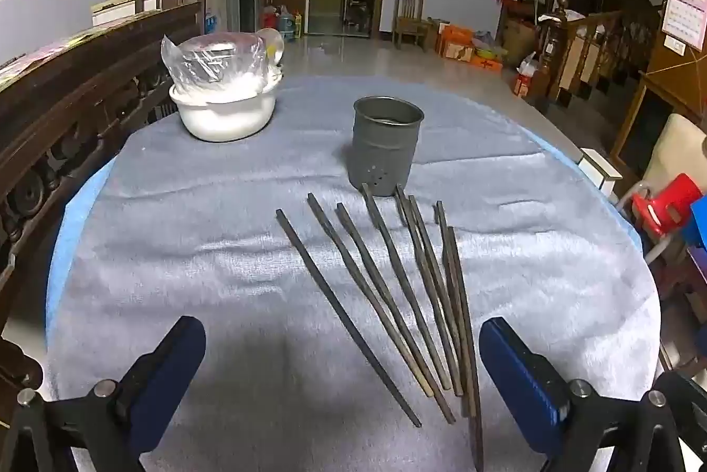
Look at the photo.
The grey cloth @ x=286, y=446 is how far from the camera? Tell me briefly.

The grey cloth @ x=286, y=446 sits 18.2 cm from the camera.

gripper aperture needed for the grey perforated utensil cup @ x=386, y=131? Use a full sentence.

A grasp on the grey perforated utensil cup @ x=386, y=131 requires a jaw opening of about 7.1 cm.

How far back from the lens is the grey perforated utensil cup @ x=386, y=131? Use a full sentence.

Looking through the camera, the grey perforated utensil cup @ x=386, y=131 is about 32.4 cm away.

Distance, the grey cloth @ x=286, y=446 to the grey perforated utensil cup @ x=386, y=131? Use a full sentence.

A string stretched from the grey cloth @ x=286, y=446 to the grey perforated utensil cup @ x=386, y=131 would measure 30.0 cm.

